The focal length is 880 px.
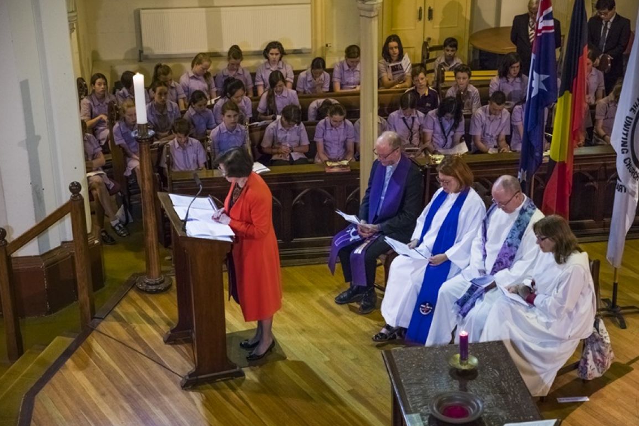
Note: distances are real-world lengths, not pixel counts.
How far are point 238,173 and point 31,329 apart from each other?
2451 mm

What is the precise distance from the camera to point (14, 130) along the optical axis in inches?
252

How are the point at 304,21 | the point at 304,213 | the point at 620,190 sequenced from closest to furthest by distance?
1. the point at 620,190
2. the point at 304,213
3. the point at 304,21

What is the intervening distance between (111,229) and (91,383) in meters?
3.02

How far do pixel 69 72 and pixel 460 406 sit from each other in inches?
156

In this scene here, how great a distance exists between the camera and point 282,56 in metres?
11.1

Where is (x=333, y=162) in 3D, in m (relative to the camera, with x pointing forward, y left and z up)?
(7.39, -0.11, 0.42)

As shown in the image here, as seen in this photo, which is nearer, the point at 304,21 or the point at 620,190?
the point at 620,190

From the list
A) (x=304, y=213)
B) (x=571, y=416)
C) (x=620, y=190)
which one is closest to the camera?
(x=571, y=416)

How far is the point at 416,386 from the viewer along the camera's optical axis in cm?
418

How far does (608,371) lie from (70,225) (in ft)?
13.4

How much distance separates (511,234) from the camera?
554 cm

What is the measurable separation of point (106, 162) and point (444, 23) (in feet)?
18.2

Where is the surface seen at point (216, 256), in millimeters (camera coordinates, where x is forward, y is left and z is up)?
(5172, 607, -255)

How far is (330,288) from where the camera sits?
22.6 feet

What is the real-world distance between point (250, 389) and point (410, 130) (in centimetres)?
364

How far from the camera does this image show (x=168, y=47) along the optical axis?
11.4 m

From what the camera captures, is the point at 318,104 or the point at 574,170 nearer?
the point at 574,170

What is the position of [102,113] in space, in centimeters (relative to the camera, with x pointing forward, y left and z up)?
(926, 228, 105)

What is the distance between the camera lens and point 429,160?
712 cm

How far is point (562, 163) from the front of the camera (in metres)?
6.22

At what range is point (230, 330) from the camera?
6.20 metres

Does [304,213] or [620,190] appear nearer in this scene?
[620,190]
